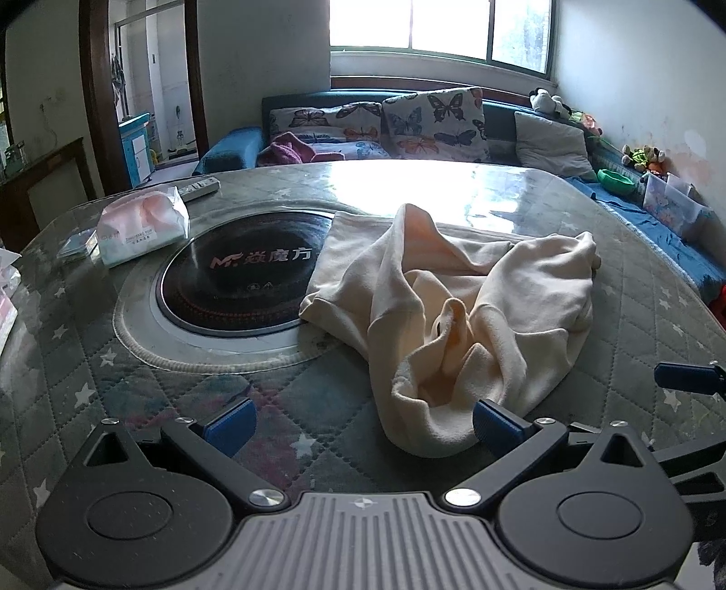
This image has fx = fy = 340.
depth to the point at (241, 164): 45.5 inches
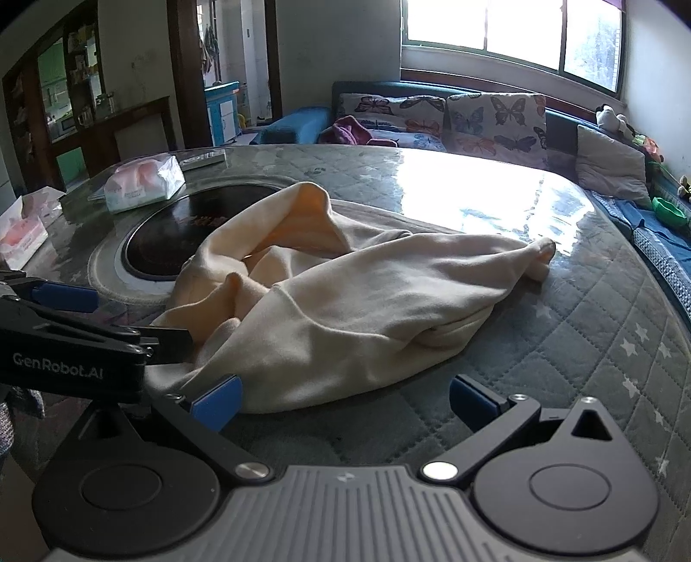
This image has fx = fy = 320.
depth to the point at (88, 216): 17.5 inches
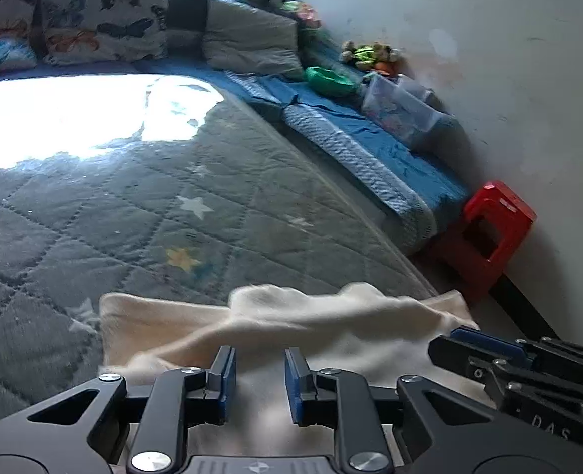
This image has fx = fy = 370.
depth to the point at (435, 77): 74.0 inches
